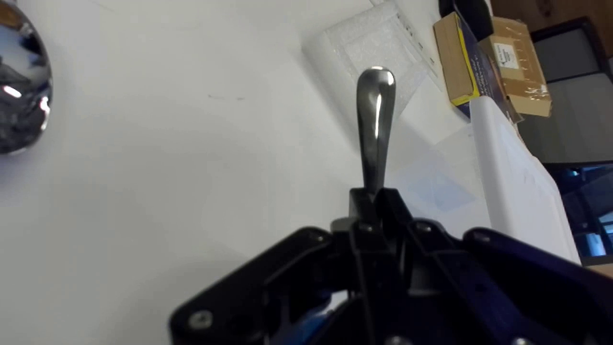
estimated depth of point [189, 57] (inches)	9.3
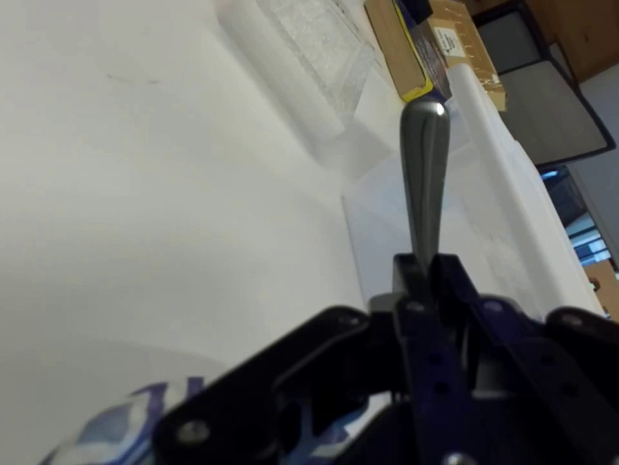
estimated depth of point [218, 287] (inches)	8.7
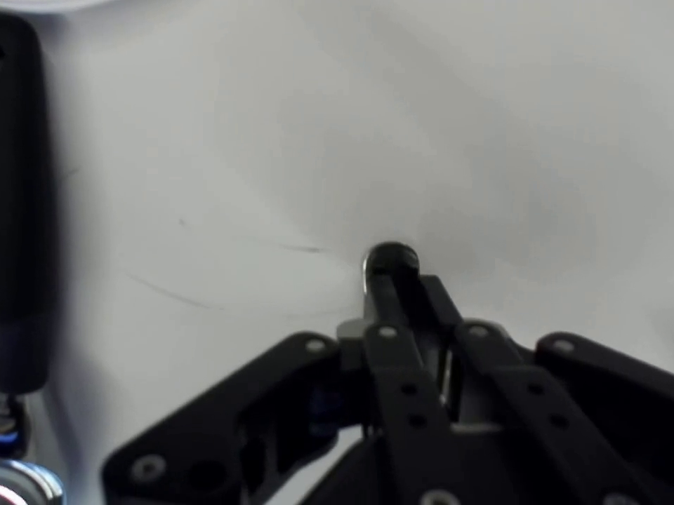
estimated depth of point [421, 226] (inches)	7.0
